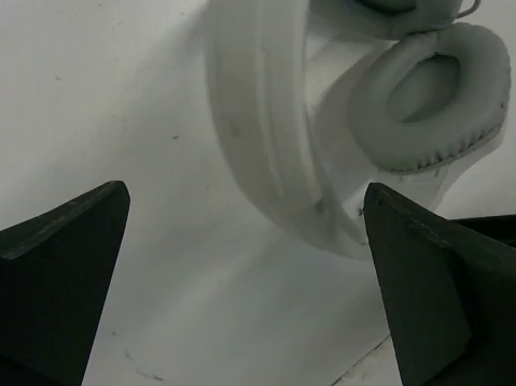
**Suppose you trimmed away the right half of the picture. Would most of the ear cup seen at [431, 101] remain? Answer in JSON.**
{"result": "no"}

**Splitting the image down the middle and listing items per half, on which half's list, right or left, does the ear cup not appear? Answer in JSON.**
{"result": "left"}

